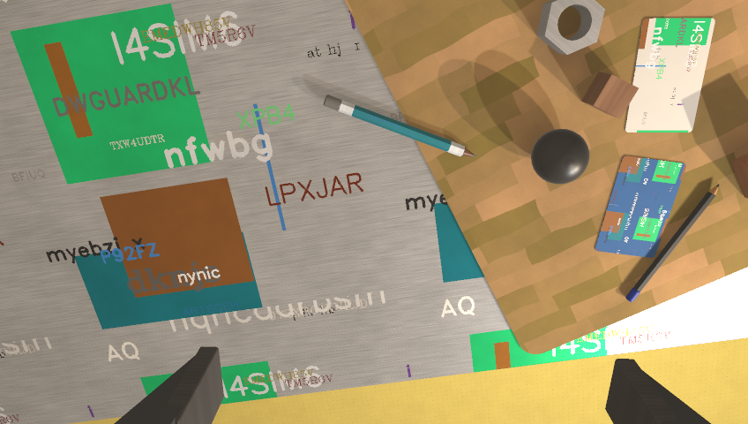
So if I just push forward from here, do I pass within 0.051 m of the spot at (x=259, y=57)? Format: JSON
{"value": false}
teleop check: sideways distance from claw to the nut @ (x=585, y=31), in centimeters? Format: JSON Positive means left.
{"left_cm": -13.4}
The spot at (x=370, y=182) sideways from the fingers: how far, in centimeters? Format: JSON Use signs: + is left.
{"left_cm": 2.4}
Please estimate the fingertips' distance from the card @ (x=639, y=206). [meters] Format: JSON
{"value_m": 0.368}
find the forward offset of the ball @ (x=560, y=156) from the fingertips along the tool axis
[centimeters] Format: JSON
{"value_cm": 25.8}
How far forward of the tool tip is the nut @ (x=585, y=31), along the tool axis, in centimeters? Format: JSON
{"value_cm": 28.5}
